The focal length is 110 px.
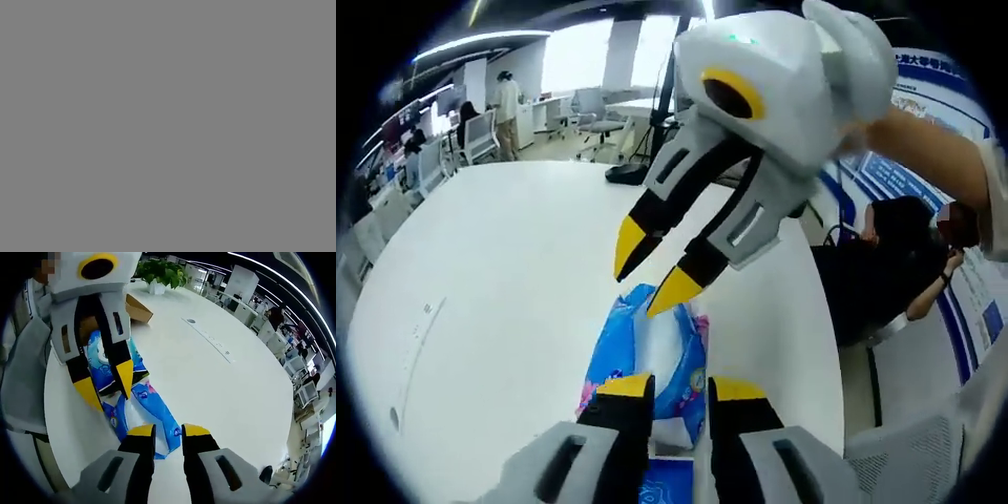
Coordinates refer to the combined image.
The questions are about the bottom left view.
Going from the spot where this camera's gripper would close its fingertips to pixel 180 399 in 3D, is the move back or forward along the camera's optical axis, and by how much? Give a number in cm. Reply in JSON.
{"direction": "forward", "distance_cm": 10.3}

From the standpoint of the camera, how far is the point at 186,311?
51.0 cm

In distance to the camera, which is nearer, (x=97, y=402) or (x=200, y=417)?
(x=97, y=402)

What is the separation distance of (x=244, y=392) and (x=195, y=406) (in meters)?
0.18

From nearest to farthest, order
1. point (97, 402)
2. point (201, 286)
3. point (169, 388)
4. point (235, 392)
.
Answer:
1. point (97, 402)
2. point (169, 388)
3. point (235, 392)
4. point (201, 286)

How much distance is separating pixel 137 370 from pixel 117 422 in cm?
9.9

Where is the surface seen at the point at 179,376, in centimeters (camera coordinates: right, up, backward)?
(2.6, 0.0, -26.3)

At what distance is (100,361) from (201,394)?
0.23 meters

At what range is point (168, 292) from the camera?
2.368ft

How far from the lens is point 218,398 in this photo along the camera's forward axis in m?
0.25

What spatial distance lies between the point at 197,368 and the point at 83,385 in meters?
0.26

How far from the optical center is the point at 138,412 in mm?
147

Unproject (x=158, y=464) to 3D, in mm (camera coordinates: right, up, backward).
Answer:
(-18, -157, -148)

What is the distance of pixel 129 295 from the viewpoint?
422 mm

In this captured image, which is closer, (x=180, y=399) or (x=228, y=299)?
(x=180, y=399)

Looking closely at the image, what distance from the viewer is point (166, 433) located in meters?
0.14

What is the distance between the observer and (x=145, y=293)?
24.70 inches

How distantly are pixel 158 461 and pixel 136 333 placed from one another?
13.67 inches

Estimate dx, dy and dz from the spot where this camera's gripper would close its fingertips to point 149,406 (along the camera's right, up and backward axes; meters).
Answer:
(-0.038, 0.012, -0.024)

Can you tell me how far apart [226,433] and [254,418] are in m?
0.12

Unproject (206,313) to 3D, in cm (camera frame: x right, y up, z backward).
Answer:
(22.6, 37.1, -55.5)

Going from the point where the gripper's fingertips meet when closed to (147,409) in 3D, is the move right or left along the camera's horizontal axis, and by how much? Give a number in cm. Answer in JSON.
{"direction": "left", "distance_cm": 4.1}

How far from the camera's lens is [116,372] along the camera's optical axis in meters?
0.11

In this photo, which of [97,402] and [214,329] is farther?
[214,329]

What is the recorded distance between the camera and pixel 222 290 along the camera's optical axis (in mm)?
3543

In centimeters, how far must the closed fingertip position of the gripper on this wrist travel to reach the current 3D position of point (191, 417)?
9.5

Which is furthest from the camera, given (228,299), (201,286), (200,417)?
(201,286)
